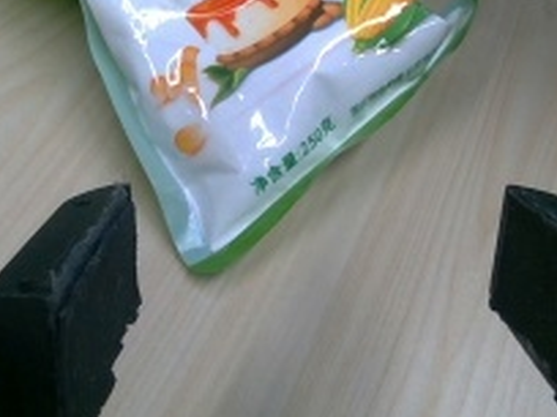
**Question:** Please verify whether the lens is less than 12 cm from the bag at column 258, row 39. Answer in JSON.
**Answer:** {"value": false}

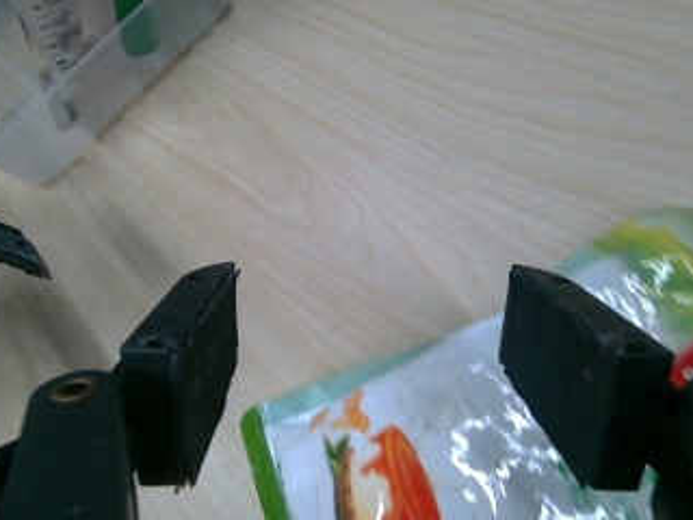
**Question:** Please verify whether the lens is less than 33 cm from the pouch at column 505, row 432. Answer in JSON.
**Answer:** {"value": true}

